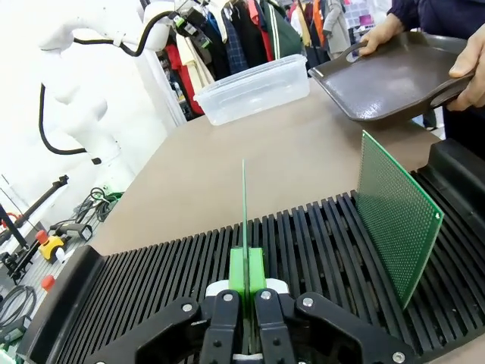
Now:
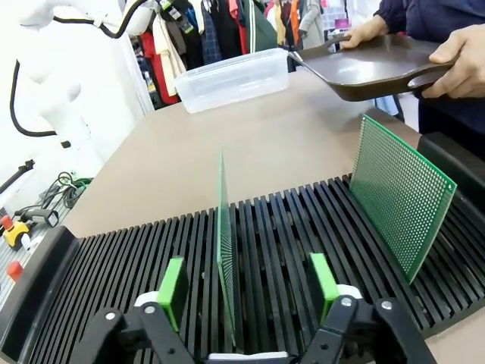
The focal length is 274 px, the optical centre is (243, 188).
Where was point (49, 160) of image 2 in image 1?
[82, 175]
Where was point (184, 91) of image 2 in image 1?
[206, 105]
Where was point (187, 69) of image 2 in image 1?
[214, 78]
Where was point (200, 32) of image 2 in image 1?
[224, 41]
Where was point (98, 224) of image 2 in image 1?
[124, 242]
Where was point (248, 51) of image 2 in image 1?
[273, 57]
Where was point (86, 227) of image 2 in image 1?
[111, 246]
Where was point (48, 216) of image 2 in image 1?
[81, 230]
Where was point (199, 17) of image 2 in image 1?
[221, 26]
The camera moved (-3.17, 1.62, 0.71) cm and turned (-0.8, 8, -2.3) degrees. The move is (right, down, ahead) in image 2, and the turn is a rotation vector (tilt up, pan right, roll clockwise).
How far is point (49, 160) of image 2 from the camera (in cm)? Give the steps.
Same point in image 1: (82, 175)
Lens distortion: too large to triangulate
Depth by eye: about 130.3 cm
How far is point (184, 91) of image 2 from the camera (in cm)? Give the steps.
Same point in image 1: (206, 105)
Lens distortion: too large to triangulate
Depth by eye: about 68.6 cm
